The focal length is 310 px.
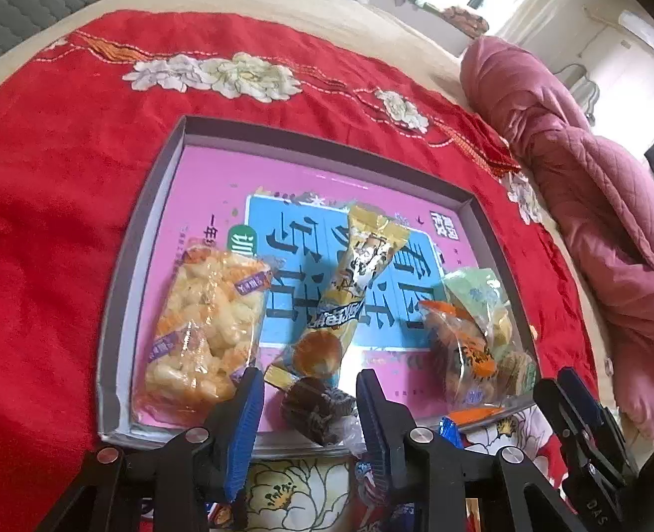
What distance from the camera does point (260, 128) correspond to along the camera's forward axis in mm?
227

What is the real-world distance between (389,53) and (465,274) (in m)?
0.705

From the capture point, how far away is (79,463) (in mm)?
82

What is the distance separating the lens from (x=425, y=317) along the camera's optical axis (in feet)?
0.645

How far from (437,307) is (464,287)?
4.4 centimetres

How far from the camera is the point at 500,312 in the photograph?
0.717ft

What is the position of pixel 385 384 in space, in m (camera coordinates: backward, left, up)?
(-0.178, -0.037, -0.072)

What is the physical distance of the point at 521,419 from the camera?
0.209 metres

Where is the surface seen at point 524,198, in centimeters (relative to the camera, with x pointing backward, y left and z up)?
(-46.2, -35.5, 13.0)

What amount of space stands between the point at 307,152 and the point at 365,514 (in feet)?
0.866

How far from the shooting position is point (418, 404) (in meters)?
0.180

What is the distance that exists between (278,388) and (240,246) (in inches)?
3.60

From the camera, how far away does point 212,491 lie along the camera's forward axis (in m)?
0.057

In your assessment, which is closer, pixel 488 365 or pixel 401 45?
pixel 488 365

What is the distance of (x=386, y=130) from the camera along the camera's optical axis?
34.9cm

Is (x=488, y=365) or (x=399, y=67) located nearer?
(x=488, y=365)

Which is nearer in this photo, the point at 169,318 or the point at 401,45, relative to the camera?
the point at 169,318

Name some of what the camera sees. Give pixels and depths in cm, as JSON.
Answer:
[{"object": "grey-walled tray", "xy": [155, 195], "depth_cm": 16.9}, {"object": "orange-label bag", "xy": [464, 354], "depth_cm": 16.8}, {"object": "yellow cake bar", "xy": [349, 295], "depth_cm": 15.8}, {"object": "dark wrapped chocolate cake", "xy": [317, 409], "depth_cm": 12.5}]
